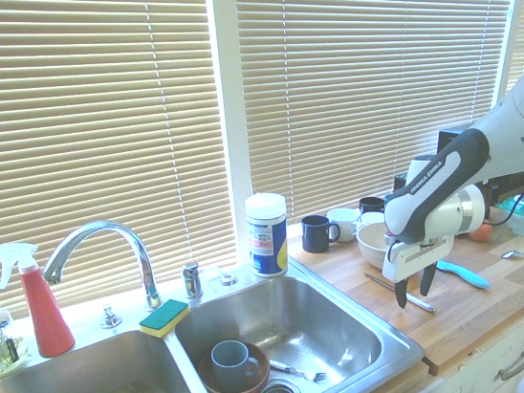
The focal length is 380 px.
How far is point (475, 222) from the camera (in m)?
0.663
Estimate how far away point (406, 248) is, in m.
0.778
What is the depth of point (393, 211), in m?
0.662
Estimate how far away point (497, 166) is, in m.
0.503
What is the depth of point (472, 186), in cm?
67.4
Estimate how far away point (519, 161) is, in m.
0.489
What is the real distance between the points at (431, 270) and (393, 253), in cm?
16.0
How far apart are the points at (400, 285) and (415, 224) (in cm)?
24.5
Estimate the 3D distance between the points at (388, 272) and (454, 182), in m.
0.299
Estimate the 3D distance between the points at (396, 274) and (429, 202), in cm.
24.1
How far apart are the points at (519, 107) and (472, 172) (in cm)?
9.6
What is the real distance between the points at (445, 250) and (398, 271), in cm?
15.8
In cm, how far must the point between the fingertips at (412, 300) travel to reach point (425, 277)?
6.3
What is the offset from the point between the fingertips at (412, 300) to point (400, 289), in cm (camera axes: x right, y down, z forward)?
-4.8, -3.7, -5.7
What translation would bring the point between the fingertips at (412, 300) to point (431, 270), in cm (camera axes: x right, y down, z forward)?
3.7, -7.5, -2.1
